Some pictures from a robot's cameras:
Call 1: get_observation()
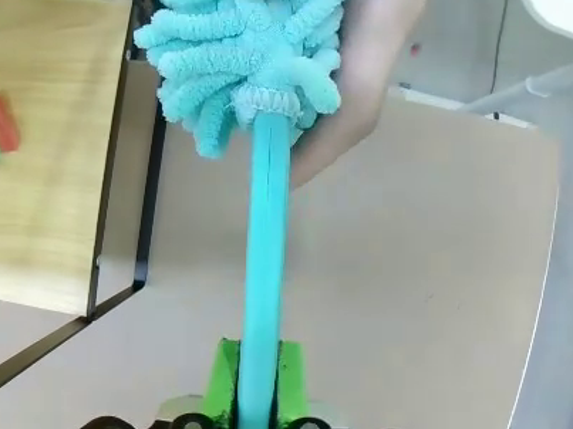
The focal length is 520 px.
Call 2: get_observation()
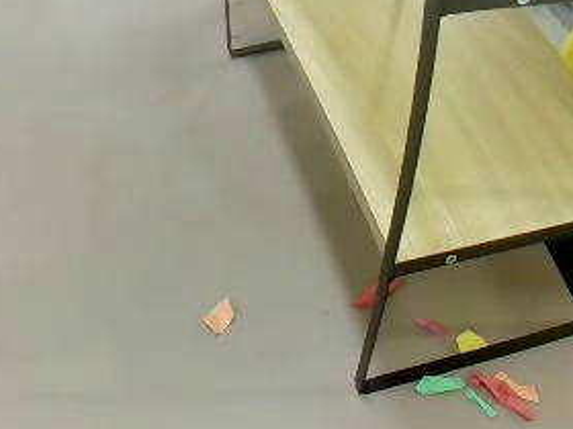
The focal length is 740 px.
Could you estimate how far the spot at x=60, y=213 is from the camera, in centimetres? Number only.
63.9

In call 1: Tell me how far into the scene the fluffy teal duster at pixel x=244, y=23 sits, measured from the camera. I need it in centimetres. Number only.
13.6

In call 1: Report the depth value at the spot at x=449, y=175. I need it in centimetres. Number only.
47.2

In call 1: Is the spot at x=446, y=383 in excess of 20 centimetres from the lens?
yes

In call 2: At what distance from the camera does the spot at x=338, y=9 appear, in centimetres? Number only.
55.9

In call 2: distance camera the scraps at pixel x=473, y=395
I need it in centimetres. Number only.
53.7

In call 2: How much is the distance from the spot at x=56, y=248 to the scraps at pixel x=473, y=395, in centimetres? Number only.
36.5

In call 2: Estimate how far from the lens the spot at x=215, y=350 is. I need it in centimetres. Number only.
55.6

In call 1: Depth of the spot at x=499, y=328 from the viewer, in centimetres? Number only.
48.0

